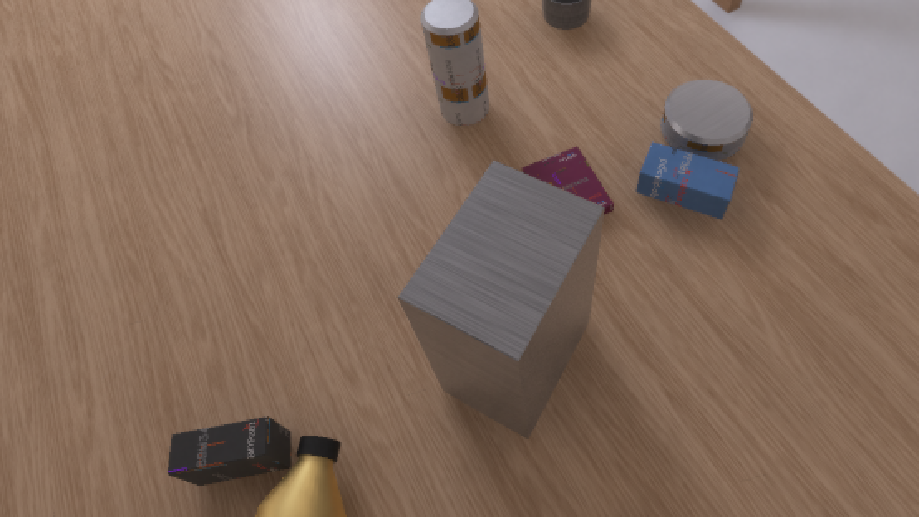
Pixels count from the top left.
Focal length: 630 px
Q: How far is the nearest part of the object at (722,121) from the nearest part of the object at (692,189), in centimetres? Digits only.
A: 1.6
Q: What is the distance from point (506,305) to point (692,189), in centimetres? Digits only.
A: 28.3
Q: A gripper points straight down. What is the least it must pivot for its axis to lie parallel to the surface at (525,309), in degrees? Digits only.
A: 90
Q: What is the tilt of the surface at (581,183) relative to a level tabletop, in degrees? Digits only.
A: 0
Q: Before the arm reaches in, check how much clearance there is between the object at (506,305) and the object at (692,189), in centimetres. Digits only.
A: 14.2
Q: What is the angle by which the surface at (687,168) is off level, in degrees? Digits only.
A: 0
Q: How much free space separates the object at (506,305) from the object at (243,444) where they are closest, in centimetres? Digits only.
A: 12.5
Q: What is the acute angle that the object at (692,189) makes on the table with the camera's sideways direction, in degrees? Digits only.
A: 26
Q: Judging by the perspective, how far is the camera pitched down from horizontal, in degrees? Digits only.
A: 61
